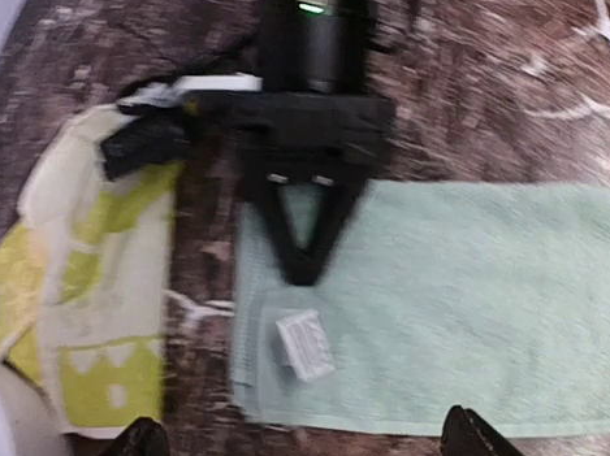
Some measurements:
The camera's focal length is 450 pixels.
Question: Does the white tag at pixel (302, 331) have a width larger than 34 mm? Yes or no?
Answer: No

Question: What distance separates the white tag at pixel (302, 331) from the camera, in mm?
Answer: Somewhere near 225 mm.

